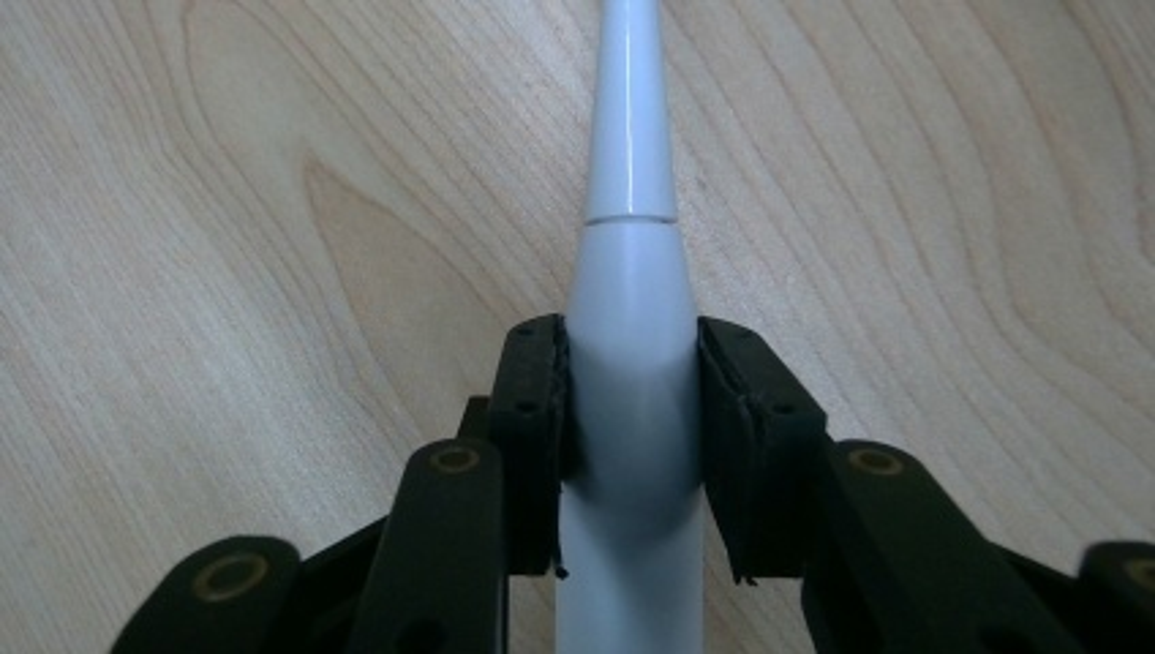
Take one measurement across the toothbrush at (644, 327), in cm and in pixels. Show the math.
Physical size ≈ 1.9 cm
Edges: (570, 327), (695, 327)
Size in pixels = 695 - 570 = 125 px
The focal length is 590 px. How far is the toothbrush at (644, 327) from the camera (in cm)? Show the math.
Depth = focal length · physical size / size in pixels = 590 · 1.9 / 125 = 9.0 cm
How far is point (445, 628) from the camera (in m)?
0.05
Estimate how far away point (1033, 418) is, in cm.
10.9
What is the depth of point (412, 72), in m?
0.12
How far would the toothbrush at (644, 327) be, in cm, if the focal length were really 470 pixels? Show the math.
Depth = focal length · physical size / size in pixels = 470 · 1.9 / 125 = 7.1 cm
